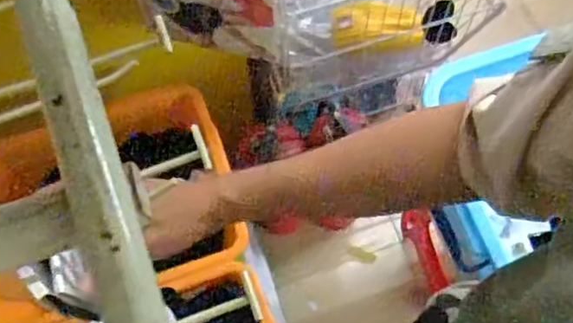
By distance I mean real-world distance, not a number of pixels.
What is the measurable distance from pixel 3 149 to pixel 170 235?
19.98 inches

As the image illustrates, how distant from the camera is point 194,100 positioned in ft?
2.998

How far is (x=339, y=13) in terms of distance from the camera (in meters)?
1.164

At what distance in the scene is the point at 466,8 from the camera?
1.137m

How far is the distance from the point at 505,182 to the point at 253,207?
202mm

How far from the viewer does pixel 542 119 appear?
35.9 centimetres

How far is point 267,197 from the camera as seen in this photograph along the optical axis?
20.24 inches

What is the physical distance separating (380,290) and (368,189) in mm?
1033

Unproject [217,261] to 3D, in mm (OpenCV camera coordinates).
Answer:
(-93, 136, 854)

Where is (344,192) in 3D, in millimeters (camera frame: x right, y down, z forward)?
(50, 25, 515)

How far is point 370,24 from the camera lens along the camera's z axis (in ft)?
3.923

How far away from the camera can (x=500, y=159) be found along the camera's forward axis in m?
0.428

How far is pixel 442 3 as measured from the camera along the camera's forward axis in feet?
3.897

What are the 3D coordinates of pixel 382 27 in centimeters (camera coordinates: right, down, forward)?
(19.1, -26.5, 120.5)

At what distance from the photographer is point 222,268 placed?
0.847 metres
